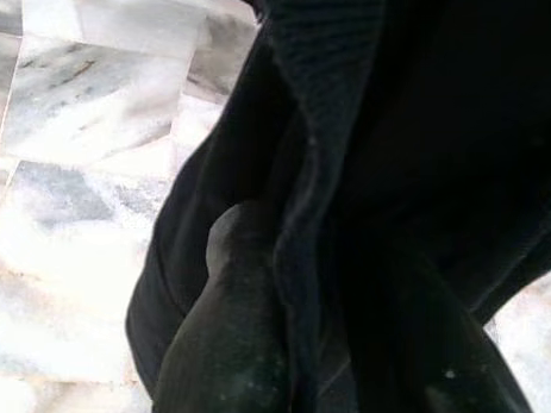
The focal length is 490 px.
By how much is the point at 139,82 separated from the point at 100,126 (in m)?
0.136

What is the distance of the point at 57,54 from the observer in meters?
0.991

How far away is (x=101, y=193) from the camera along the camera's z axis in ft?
2.764

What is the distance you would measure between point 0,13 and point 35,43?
12.0cm

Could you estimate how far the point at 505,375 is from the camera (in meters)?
0.066

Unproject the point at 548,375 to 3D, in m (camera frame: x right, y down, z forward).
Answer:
(0.465, 0.289, 0.812)

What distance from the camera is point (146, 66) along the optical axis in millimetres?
1012

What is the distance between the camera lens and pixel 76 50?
1.005 m

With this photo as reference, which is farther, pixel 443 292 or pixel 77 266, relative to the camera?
pixel 77 266

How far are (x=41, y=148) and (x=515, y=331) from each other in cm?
91.0

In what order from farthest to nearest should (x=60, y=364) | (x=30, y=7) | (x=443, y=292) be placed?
(x=30, y=7), (x=60, y=364), (x=443, y=292)

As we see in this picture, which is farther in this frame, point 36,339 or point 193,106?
point 193,106

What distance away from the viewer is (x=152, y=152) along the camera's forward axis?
2.957 ft

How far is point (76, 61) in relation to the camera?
3.247 ft

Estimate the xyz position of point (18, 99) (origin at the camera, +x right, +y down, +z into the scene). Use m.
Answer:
(-0.491, -0.204, 0.917)

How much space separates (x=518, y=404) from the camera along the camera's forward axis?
0.066 metres

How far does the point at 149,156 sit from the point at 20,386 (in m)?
0.430

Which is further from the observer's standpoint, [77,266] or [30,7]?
[30,7]

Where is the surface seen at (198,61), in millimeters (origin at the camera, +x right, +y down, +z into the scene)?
(-167, -313, 1041)

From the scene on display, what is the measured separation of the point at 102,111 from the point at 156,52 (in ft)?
0.638

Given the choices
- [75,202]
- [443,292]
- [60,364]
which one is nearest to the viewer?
[443,292]

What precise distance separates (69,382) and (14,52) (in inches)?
26.62

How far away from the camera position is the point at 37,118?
0.902 metres
